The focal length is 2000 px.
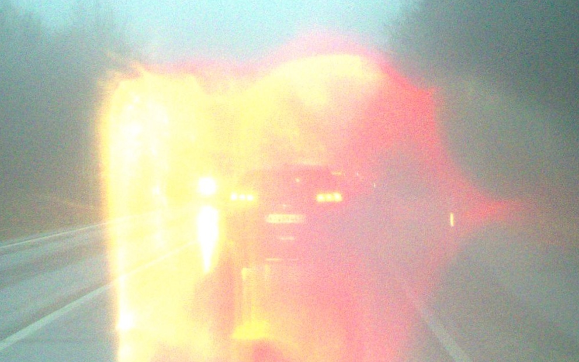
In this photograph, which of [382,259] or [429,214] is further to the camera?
[429,214]

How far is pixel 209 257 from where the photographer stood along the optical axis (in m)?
24.6

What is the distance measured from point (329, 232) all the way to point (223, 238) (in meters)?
1.30

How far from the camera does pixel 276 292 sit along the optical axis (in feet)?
81.2

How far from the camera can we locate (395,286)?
24568mm

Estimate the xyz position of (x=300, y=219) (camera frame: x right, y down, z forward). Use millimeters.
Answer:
(135, 460, 24594)

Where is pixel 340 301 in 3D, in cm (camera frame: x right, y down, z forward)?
(63, 147, 2463)

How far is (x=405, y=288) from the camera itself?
24.6m

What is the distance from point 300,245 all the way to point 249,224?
688 mm

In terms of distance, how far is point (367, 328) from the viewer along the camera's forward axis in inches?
965

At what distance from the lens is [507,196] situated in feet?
96.5

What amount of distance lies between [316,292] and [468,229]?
17.4 feet

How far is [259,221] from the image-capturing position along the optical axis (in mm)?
24637

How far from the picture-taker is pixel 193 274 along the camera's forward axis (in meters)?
24.7

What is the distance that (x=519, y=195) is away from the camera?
29.6 meters

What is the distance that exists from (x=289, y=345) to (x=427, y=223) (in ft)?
18.6

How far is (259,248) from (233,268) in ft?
1.33

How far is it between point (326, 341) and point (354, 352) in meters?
0.38

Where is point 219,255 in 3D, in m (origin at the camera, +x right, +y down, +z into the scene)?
(-0.85, 0.90, 24.58)

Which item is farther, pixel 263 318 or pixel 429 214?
pixel 429 214

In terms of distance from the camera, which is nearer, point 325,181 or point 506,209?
point 325,181
